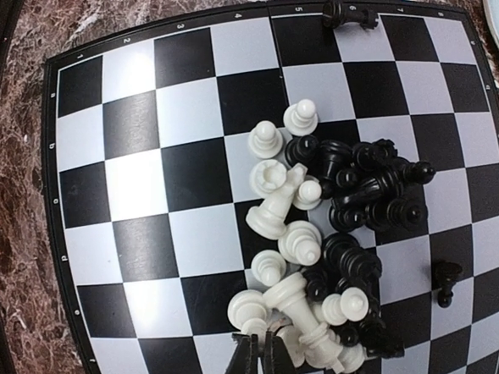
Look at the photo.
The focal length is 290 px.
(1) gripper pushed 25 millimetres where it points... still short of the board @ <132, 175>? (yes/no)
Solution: Yes
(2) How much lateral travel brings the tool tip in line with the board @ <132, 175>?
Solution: Around 6.3 centimetres to the left.
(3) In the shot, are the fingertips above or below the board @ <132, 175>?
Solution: The fingertips appear below the board @ <132, 175> in the shot.
